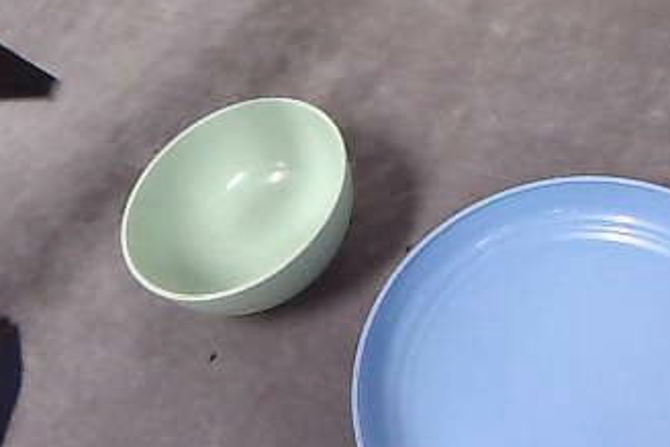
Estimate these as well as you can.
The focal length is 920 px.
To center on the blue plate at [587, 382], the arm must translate right.
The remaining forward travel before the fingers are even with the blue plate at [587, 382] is 0.240 metres.
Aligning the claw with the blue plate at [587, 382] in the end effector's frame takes 0.103 metres right and 0.187 metres down.
